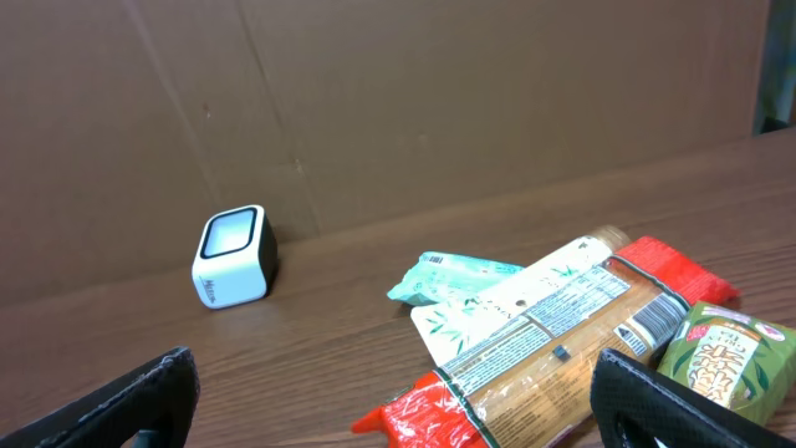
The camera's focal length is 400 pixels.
Measured along the approach axis, the fingertips are short of the red-ended packet at (x=501, y=398) by 10.8 cm.
Along its own axes, the gripper should go toward the red-ended packet at (x=501, y=398) by 6.5 cm to the right and 13.0 cm down.
